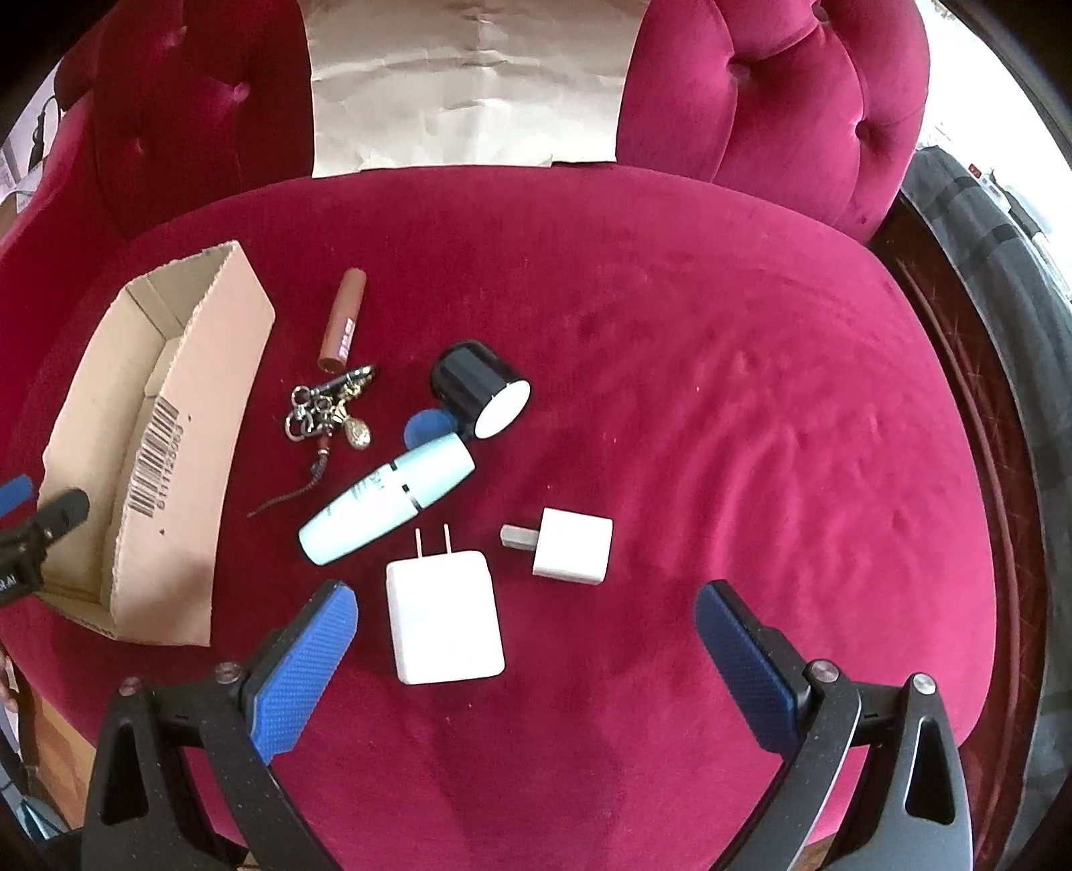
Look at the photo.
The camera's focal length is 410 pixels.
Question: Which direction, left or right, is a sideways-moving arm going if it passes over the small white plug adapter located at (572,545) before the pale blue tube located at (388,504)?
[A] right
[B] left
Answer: B

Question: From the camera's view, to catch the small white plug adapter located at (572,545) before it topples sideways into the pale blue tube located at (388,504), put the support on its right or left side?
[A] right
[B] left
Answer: B

